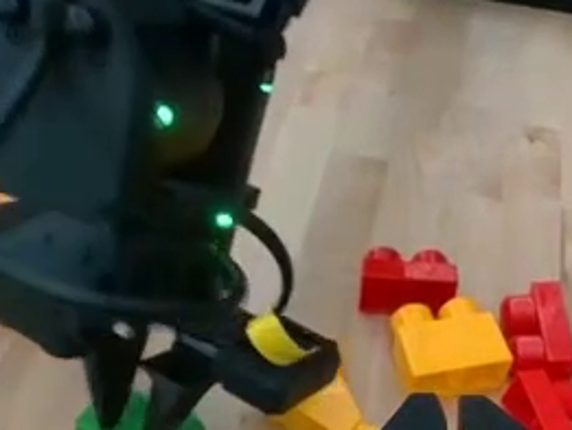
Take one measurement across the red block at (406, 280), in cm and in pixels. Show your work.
Real size ≈ 6.1 cm
Endpoints: (362, 280), (456, 280)
Apparent size = 456 − 362 = 94 px
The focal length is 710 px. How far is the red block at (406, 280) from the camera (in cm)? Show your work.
Distance from the camera = focal length × real size / apparent size = 710 × 6.1 / 94 = 46.1 cm
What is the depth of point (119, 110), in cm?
21.4
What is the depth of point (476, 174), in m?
0.578
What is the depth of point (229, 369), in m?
0.287
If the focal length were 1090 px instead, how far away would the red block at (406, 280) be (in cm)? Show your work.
Distance from the camera = focal length × real size / apparent size = 1090 × 6.1 / 94 = 70.7 cm
